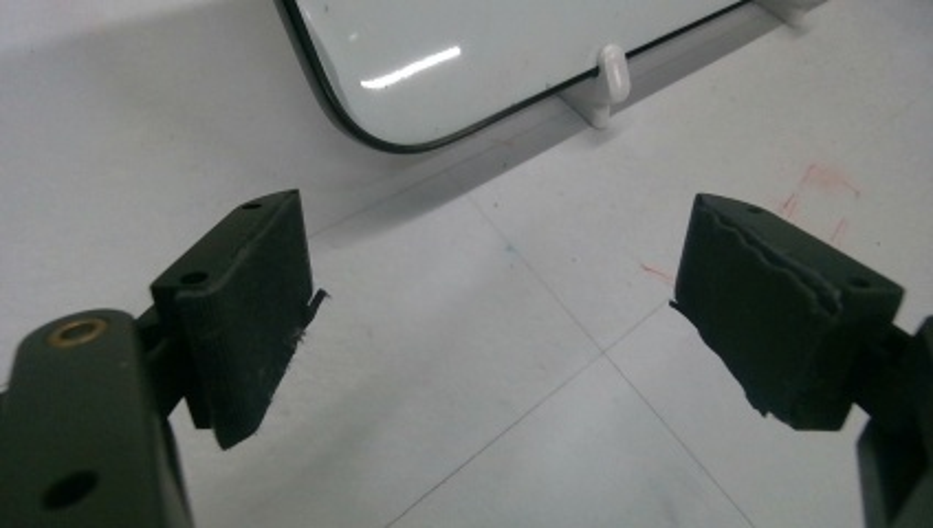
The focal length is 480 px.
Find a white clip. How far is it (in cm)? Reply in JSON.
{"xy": [604, 91], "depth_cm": 20.0}
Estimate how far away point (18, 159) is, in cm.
17.2
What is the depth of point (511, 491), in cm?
13.9
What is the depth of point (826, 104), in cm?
25.3
